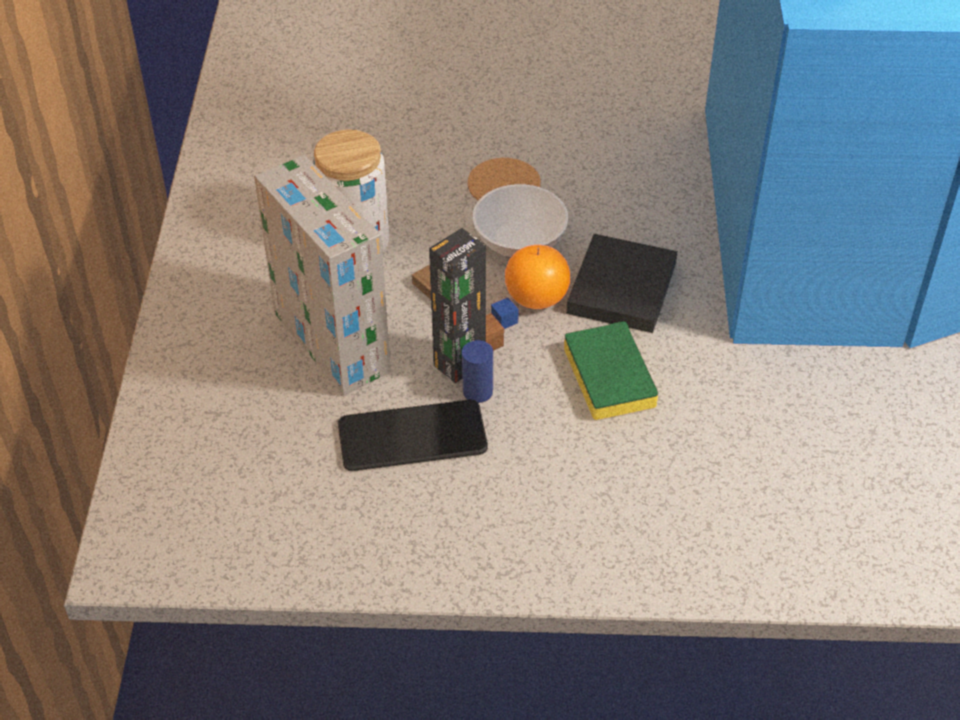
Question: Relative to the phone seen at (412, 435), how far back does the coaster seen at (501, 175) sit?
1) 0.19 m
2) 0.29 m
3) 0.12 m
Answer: 2) 0.29 m

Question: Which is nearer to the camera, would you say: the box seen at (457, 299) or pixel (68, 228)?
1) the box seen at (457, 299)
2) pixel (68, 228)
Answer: 1) the box seen at (457, 299)

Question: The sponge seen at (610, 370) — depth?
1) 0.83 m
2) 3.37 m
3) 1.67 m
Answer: 3) 1.67 m

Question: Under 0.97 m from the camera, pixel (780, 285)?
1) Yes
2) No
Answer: 2) No

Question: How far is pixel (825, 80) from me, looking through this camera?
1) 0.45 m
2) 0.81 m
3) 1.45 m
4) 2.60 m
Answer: 3) 1.45 m

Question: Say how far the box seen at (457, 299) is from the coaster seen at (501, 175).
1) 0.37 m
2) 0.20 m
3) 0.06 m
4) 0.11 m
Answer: 1) 0.37 m

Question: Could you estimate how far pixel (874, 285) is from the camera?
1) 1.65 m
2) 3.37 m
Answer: 1) 1.65 m

